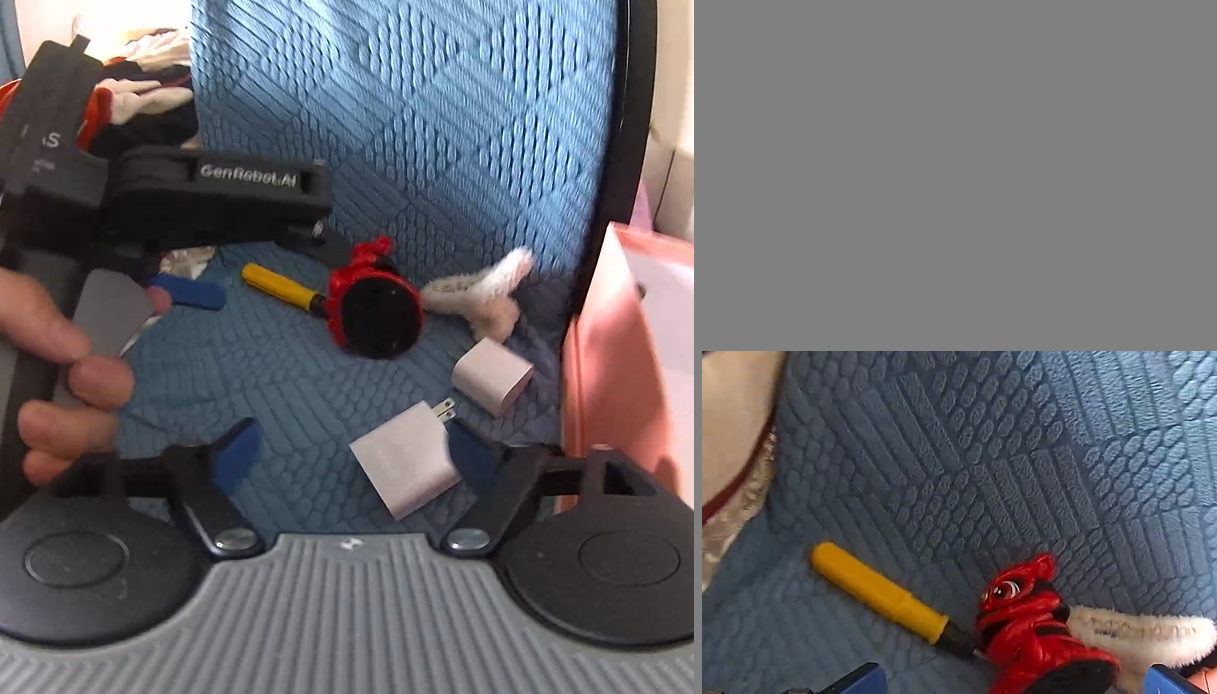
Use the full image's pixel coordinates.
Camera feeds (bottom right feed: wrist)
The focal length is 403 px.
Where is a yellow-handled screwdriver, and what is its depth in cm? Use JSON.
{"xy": [880, 599], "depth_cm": 22.7}
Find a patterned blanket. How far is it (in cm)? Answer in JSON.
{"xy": [883, 435], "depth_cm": 19.4}
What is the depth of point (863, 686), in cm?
11.9
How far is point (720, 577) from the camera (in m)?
0.19
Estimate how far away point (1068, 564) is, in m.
0.25
